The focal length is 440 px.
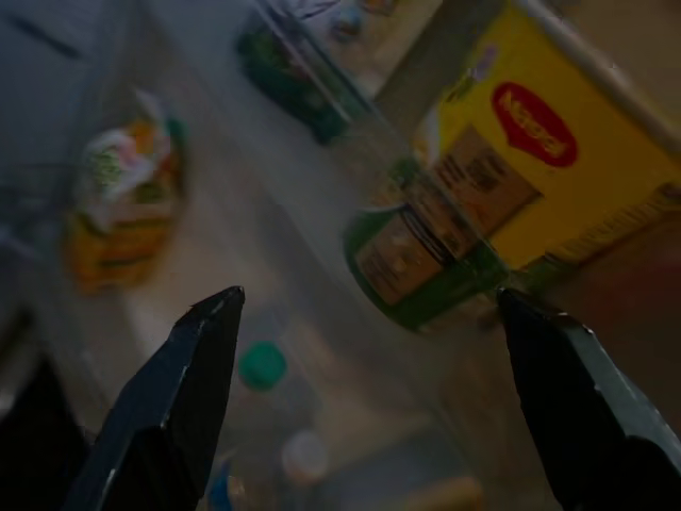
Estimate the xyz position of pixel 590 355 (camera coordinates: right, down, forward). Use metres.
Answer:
(0.043, 0.018, 0.075)

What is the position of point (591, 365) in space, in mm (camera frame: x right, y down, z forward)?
(42, 19, 73)

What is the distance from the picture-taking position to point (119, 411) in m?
0.067

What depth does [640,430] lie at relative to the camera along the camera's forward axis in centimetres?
6.3

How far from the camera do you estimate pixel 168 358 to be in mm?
76

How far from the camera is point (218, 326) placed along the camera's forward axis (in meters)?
0.090

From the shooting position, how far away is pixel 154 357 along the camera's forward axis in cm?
7.7

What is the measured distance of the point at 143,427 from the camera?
0.064 m

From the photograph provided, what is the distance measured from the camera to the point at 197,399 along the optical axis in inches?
2.95

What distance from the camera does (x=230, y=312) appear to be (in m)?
0.099

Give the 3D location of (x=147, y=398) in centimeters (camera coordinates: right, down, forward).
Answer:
(-3.1, 2.3, 6.8)

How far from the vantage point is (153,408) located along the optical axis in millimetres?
67
